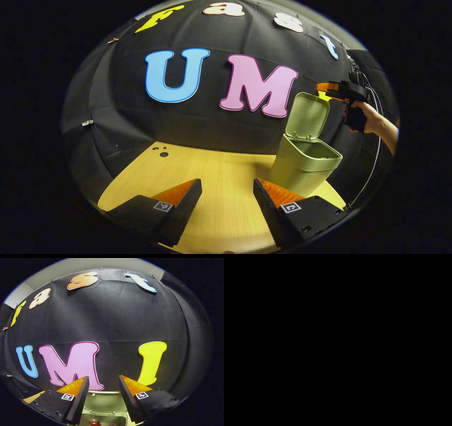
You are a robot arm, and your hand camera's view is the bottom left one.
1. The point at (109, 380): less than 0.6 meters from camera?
Yes
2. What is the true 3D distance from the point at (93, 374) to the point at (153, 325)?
Around 0.37 meters
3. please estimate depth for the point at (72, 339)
Around 0.27 meters
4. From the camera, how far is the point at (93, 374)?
Around 0.29 meters
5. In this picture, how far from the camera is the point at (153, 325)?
Around 0.30 meters
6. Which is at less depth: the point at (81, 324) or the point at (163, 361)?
The point at (81, 324)
